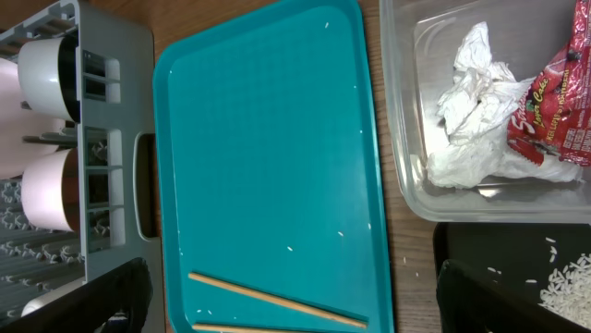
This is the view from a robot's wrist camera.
Query: How far must you still advance to be level with the smooth teal tray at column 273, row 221?
a) 0.107 metres
b) 0.052 metres
c) 0.456 metres
d) 0.221 metres
Result: d
Query: Approach-axis distance from fingertips to the red crinkled snack wrapper, please.
a) 0.210 metres
b) 0.124 metres
c) 0.354 metres
d) 0.597 metres
Result: b
Query: To center the gripper's aim on the red crinkled snack wrapper, which vertical direction in the camera picture?
a) up
b) down
Result: a
